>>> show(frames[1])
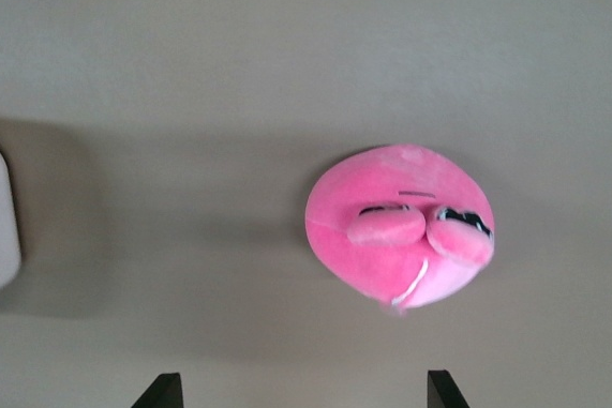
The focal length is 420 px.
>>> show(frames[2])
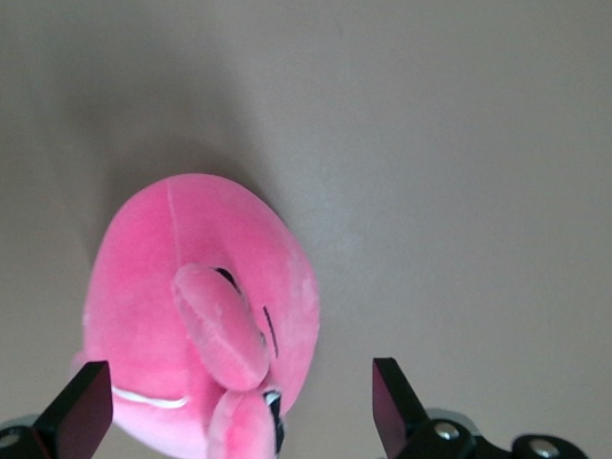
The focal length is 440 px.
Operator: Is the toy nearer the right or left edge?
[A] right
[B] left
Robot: [B]
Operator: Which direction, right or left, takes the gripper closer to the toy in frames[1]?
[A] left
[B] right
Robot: [B]
